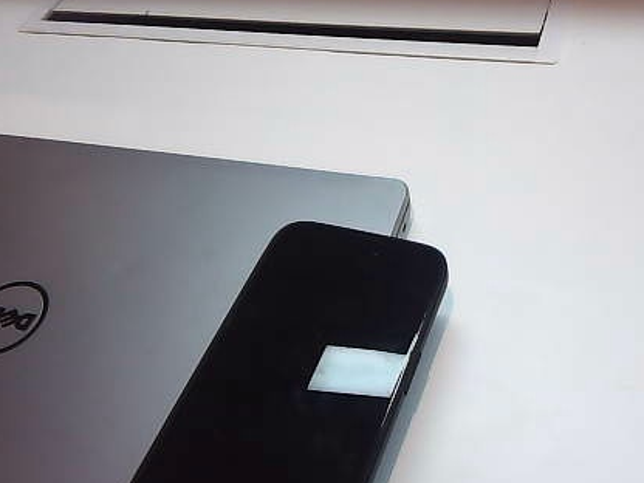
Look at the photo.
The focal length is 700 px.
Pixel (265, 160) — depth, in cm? 40.2cm.
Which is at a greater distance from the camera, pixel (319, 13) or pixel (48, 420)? Pixel (319, 13).
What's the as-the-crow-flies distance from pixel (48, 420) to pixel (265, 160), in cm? 17.9cm.
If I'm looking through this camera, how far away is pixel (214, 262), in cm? 32.8cm.
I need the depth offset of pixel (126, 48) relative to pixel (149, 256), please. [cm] 17.0cm.
